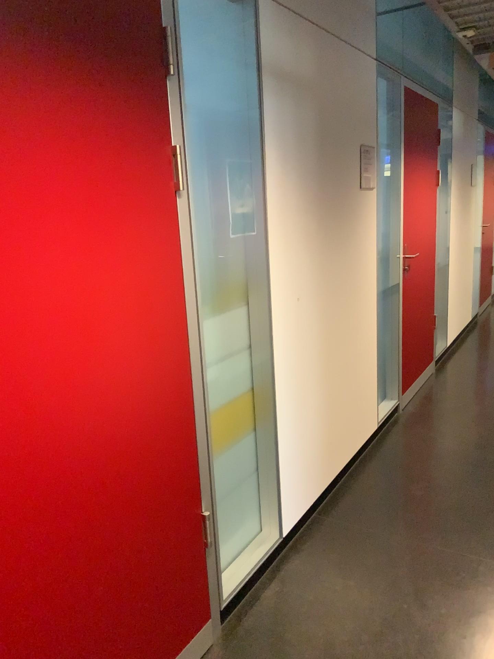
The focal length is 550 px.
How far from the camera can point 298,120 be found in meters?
2.17

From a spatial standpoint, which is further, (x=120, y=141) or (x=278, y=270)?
(x=278, y=270)

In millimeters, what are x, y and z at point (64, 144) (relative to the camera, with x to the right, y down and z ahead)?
(-402, -394, 1211)

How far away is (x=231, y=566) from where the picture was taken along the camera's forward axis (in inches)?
80.8

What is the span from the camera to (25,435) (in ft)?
3.85

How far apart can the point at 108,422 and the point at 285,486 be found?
1143 mm

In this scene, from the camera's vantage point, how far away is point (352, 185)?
2.75 meters

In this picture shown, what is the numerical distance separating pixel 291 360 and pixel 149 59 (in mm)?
1255

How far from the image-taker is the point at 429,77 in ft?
12.3

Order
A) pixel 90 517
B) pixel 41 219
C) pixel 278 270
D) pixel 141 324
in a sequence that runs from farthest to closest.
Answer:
1. pixel 278 270
2. pixel 141 324
3. pixel 90 517
4. pixel 41 219

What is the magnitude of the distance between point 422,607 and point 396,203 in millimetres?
2304

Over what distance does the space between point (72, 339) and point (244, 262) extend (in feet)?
3.02

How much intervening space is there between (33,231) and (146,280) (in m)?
0.38

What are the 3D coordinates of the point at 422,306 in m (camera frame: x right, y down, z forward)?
(1.28, -0.12, 3.97)

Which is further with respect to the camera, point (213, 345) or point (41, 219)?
point (213, 345)

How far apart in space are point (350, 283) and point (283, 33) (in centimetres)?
123

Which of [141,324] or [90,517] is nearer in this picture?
[90,517]

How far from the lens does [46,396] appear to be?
1.22 metres

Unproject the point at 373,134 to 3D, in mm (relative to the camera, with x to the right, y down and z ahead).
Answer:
(684, -1013, 2943)

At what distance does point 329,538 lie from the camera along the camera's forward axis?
2.39m

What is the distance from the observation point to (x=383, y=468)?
117 inches

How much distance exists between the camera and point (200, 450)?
5.72 feet

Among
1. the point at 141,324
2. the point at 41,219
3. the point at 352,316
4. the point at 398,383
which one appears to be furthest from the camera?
the point at 398,383
